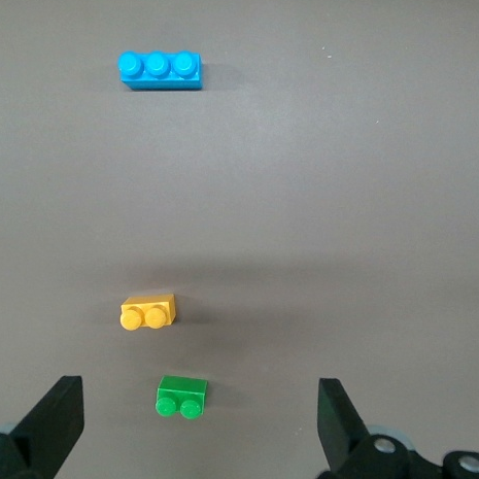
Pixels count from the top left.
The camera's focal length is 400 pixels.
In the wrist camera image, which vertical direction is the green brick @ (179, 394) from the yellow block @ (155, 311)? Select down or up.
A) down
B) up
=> A) down
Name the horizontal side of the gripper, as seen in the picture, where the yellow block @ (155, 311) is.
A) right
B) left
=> B) left
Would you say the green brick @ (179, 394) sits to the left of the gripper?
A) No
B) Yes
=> B) Yes
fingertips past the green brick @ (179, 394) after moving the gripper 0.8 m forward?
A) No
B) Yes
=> B) Yes
